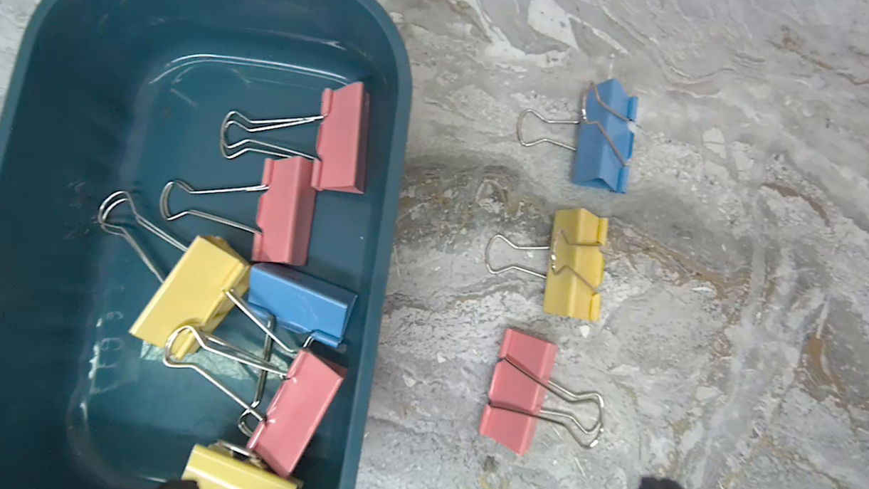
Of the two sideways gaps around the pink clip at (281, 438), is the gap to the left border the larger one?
no
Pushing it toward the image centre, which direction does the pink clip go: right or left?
right
